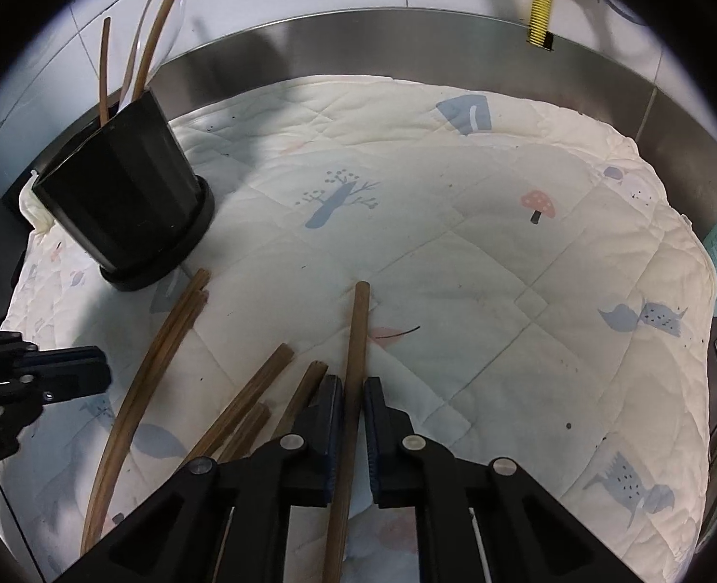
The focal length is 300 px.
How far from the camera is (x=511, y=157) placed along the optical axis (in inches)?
7.57

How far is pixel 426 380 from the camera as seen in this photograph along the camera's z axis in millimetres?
123

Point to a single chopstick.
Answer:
[356, 328]

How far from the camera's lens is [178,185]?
0.519ft

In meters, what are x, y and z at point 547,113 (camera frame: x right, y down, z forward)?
(0.173, -0.164, 0.193)

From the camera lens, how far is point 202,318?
150 millimetres

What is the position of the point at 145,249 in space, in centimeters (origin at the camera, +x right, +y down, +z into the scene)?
(-13.7, -2.9, 15.4)

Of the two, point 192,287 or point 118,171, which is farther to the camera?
point 192,287

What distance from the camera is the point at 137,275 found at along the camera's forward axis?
0.159 metres

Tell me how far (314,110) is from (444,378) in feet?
0.742

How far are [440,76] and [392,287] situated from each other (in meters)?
0.208

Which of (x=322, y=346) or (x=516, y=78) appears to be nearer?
(x=322, y=346)

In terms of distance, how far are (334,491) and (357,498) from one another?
0.033ft

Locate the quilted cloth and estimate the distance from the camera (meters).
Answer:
(494, 262), 0.151 meters

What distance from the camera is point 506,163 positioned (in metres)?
0.189

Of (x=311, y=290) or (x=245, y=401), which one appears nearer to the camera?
(x=245, y=401)

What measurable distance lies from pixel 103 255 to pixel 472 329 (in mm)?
226

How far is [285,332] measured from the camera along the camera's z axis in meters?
0.141

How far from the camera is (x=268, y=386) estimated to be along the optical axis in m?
0.127
